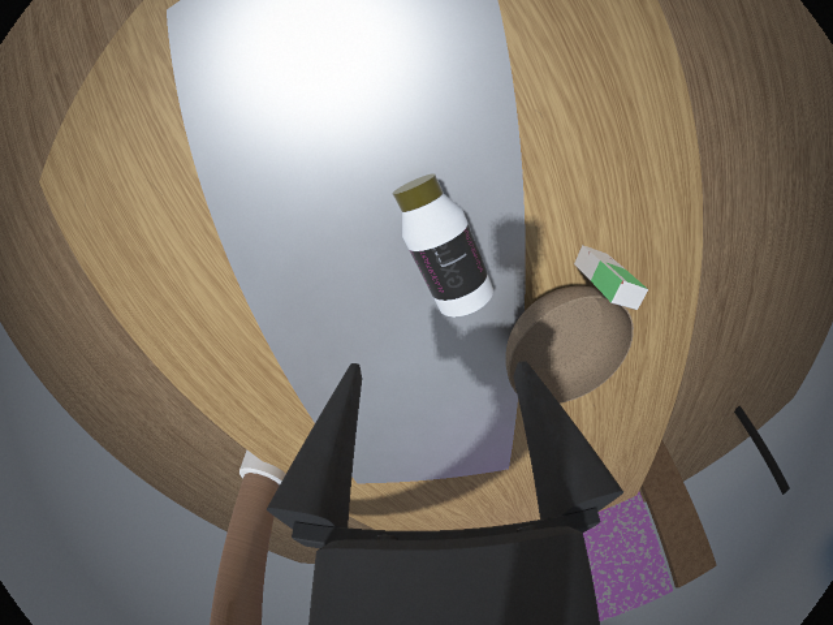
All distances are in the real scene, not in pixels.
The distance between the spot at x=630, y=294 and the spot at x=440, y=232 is 14.2 centimeters.
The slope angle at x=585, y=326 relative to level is 0 degrees.
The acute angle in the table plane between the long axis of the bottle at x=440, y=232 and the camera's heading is 24 degrees.
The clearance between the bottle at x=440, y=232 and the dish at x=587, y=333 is 3.8 centimeters.
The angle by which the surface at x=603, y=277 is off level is 90 degrees.
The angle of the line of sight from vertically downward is 34 degrees.
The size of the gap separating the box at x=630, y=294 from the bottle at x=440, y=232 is 7.9 centimeters.
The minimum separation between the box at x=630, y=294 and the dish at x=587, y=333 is 0.5 centimeters.
